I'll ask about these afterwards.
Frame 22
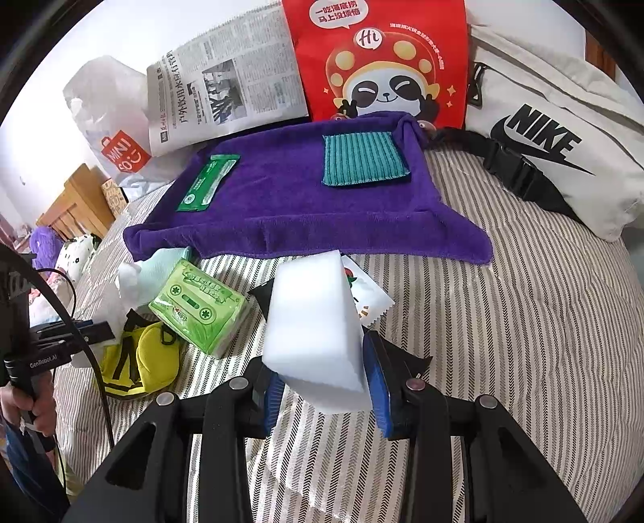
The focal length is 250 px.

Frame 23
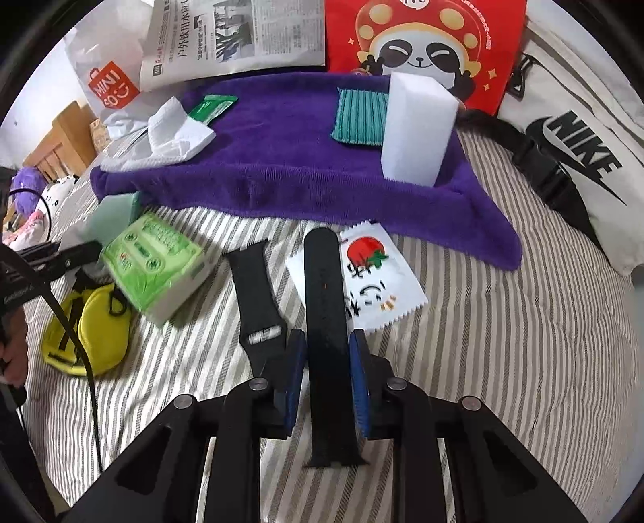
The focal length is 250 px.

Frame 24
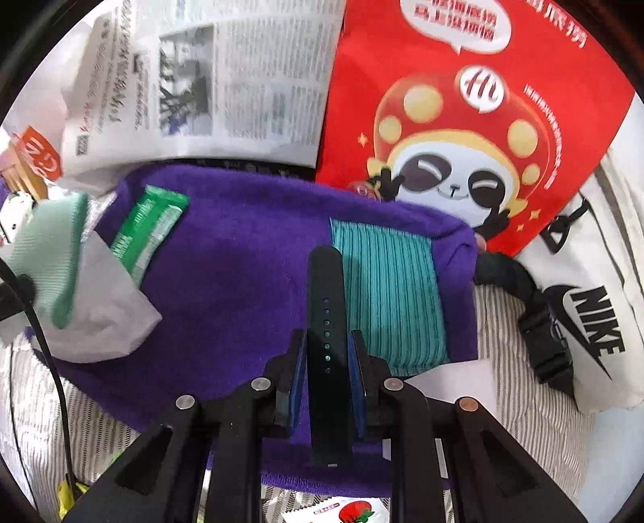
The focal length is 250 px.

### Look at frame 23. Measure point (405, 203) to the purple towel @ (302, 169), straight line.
~6.3 cm

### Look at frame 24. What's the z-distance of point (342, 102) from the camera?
~14.6 cm

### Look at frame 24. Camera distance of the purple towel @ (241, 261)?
~18.6 cm

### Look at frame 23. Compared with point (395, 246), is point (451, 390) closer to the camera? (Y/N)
Y

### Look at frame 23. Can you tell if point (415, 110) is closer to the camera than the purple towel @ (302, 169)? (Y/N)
Y

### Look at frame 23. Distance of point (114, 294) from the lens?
~12.3 cm

